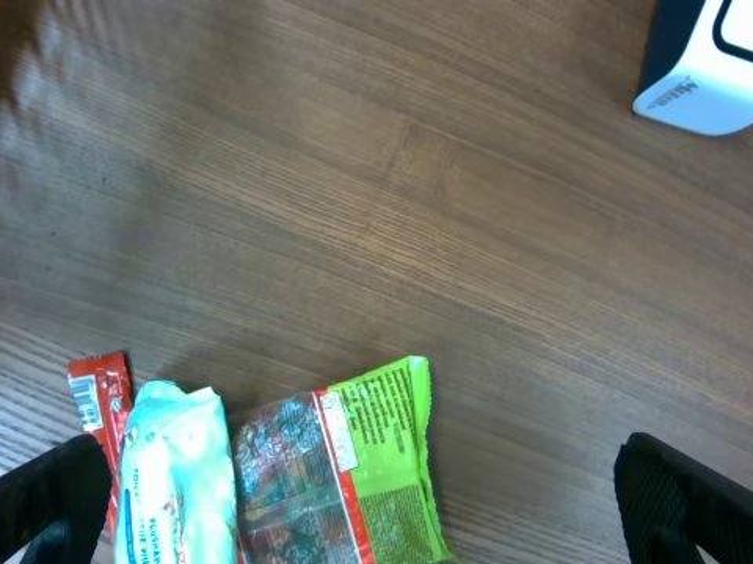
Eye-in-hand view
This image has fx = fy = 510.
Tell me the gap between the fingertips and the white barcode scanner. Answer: 37.3 cm
